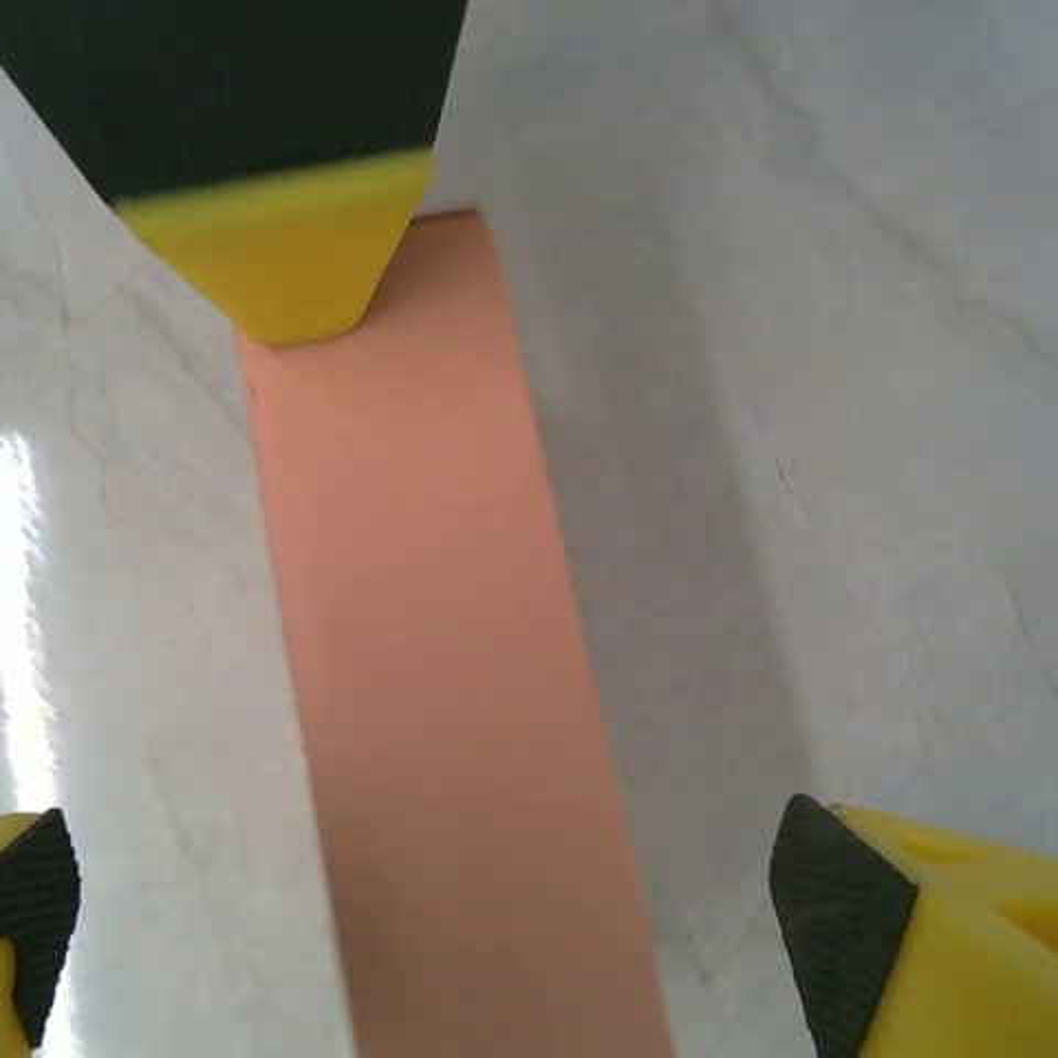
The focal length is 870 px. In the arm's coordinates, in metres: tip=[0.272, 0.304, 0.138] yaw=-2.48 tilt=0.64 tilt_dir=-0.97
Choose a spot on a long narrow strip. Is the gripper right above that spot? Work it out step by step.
Long narrow strip: pixel (479, 858)
Going straight down, the gripper lands at: (417, 818)
Error right in the image ≈ 0.009 m
Error up in the image ≈ -0.006 m
Image right, in the arm's axes = (cos(yaw), sin(yaw)) = (cos(-2.48), sin(-2.48)) = (-0.789, -0.614)
Image up, in the arm's axes = (-sin(yaw), cos(yaw)) = (0.614, -0.789)
Move = error right × image right + error up × image up = 0.009 × (-0.789, -0.614) + (-0.006) × (0.614, -0.789) = (-0.011, -0.001) m
New position = tip + move = (0.272, 0.304) + (-0.011, -0.001) = (0.261, 0.303) m
Distance to move = √((-0.011)² + (-0.001)²) = 0.011 m
Lined up (within 0.02 m)? 0.011 < 0.02, so yes
